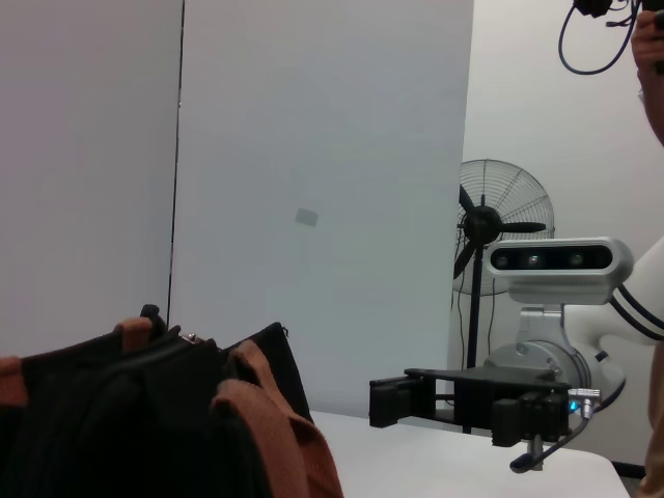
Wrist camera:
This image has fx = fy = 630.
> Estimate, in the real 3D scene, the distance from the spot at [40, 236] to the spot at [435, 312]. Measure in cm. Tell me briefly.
That's roughly 48.3 centimeters.
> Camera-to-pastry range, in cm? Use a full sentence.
I can't answer that: there isn't a pastry in the photo.
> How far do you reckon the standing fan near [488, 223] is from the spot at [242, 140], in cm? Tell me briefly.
Straight line: 171.8 centimeters.
